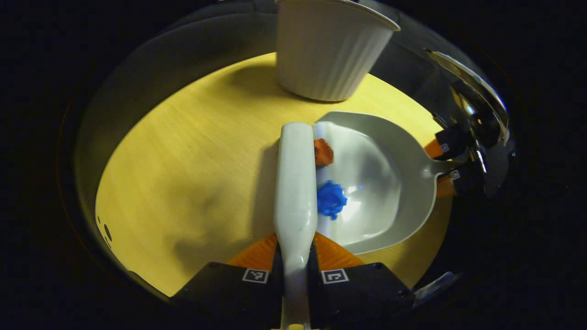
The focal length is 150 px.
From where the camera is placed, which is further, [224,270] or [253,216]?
[253,216]

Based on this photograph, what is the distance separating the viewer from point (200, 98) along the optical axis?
24.7cm

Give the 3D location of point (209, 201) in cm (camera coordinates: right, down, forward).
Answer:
(-11.2, 5.1, 17.0)

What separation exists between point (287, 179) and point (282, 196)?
1.9 cm

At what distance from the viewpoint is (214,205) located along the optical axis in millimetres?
169

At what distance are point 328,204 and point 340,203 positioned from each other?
15mm

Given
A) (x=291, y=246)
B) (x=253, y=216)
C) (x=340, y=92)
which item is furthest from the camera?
(x=340, y=92)

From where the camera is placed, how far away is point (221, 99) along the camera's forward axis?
0.816ft

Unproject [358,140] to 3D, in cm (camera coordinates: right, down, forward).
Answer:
(10.9, -5.1, 22.1)

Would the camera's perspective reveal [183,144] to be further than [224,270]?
Yes

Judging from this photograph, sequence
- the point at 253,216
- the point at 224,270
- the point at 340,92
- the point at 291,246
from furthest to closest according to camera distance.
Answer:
the point at 340,92 → the point at 253,216 → the point at 291,246 → the point at 224,270

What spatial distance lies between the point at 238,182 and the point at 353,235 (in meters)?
0.18

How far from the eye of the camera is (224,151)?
7.90 inches

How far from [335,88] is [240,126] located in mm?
189

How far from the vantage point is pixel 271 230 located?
0.542 ft

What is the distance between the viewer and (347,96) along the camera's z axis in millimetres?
254

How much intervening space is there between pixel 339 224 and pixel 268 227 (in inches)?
3.52

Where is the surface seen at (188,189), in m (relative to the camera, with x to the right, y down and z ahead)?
(-0.150, 0.035, 0.171)

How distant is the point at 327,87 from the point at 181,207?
1.074ft

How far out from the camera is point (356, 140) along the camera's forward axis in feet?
0.72

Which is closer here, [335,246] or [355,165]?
[335,246]

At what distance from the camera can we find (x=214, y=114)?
0.23 meters

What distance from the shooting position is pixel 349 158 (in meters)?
0.21
